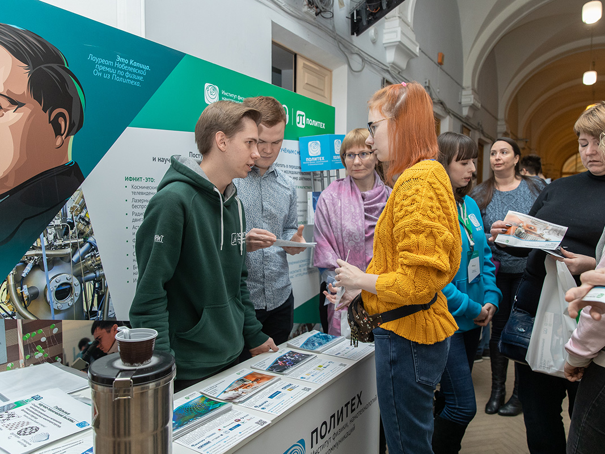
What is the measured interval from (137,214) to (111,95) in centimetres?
52

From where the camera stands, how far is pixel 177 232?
4.67 ft

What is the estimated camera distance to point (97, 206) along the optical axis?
5.88 feet

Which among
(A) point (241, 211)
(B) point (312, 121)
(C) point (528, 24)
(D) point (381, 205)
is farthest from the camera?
(C) point (528, 24)

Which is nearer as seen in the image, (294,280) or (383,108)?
(383,108)

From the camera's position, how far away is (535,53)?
10.5 metres

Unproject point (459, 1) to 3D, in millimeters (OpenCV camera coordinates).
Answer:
(2814, -4035, 7588)

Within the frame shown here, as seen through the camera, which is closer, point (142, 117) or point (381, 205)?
point (142, 117)

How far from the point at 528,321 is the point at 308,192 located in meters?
1.88

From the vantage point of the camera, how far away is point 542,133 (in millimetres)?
19648

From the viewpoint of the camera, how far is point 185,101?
219 centimetres

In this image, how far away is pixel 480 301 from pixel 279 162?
1.59 meters

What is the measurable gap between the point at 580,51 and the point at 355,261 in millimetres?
12230

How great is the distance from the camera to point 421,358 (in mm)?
1396

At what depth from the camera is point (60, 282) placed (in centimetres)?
170

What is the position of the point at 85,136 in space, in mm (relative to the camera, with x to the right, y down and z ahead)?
(-863, -361, 1726)

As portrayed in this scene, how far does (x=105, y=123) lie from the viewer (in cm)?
179

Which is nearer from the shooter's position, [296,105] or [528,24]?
[296,105]

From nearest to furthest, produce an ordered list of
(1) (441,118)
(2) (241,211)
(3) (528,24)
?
(2) (241,211) < (1) (441,118) < (3) (528,24)

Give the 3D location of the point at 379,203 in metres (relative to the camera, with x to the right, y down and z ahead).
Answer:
(0.51, -0.16, 2.81)

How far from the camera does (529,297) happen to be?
196cm

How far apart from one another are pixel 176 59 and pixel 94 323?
1285mm

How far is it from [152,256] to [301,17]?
117 inches
